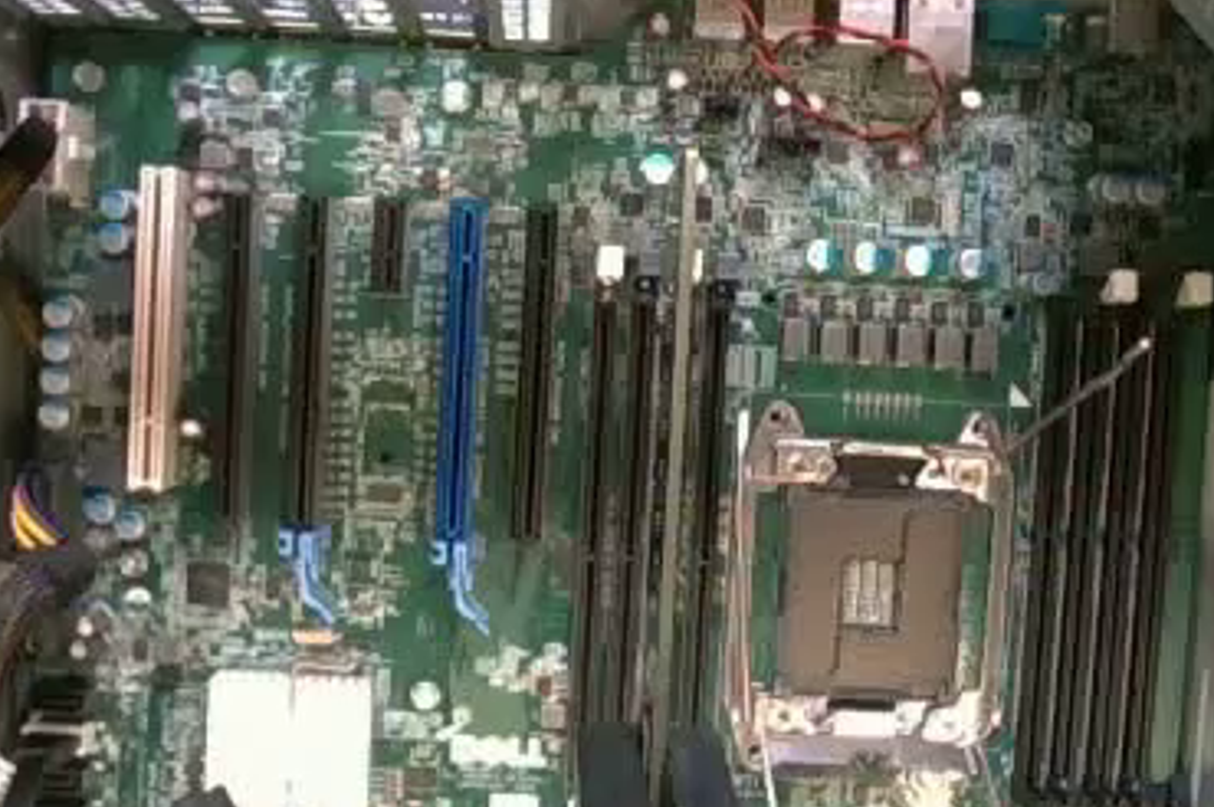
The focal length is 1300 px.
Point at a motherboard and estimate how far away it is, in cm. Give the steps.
Position in the image: (500, 398)
Opposite edges: (36, 438), (1191, 453)
Span in pixels = √((1191 - 36)² + (453 - 438)²) = 1155 px
Actual span ≈ 31.7 cm
Distance = focal length · actual span / span in pixels = 1300 · 31.7 / 1155 = 35.7 cm
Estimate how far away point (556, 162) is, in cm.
35.0
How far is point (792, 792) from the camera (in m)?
0.357
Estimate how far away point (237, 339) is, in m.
0.342
